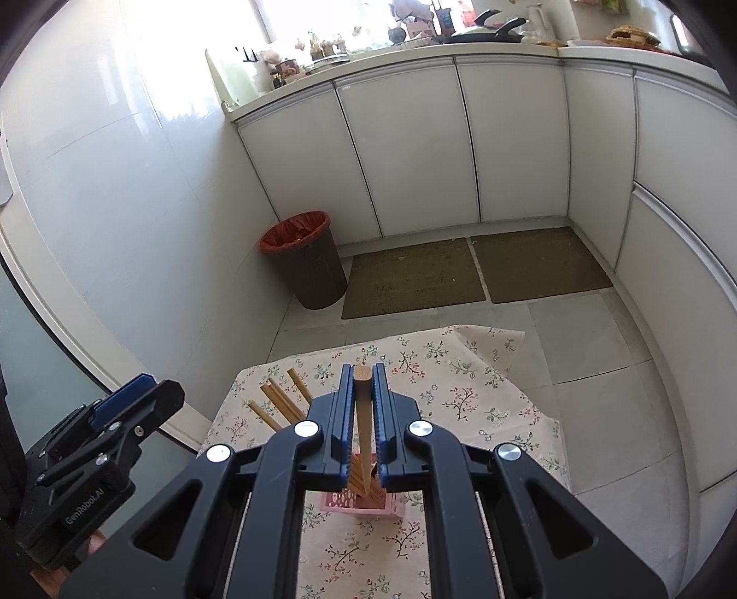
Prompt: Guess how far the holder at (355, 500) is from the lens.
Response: ~296 millimetres

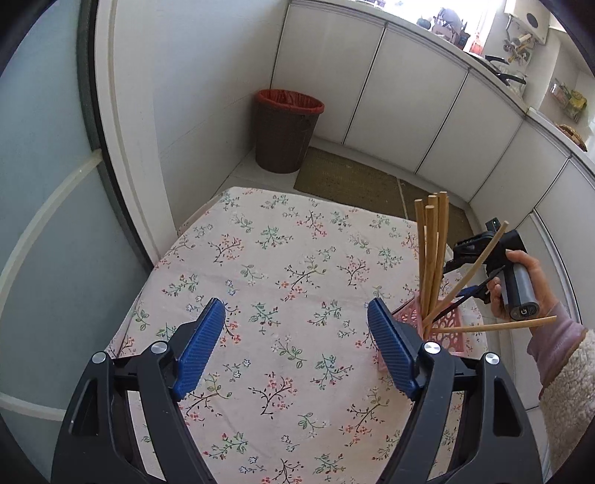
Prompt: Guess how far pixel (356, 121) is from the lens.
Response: ~915 millimetres

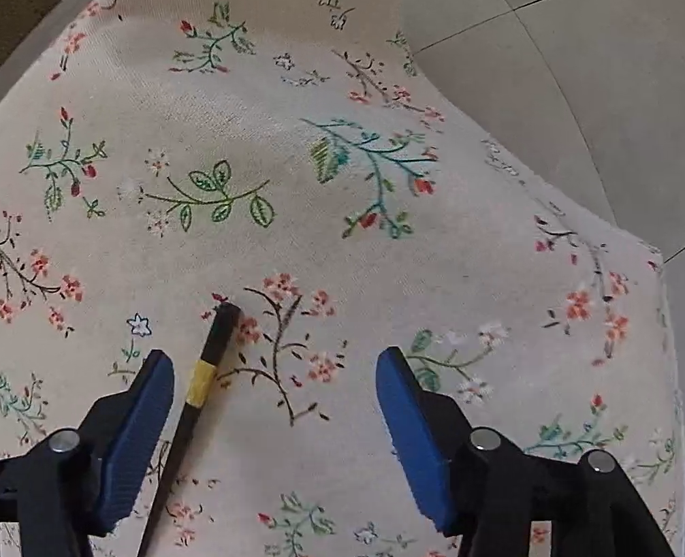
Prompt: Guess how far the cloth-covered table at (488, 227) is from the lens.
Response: ~123 millimetres

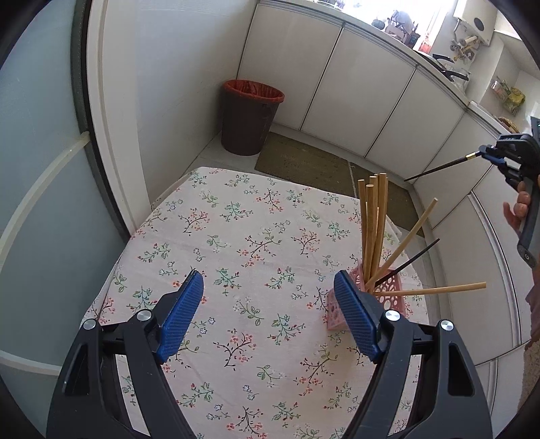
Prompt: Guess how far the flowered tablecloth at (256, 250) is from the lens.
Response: ~339 millimetres

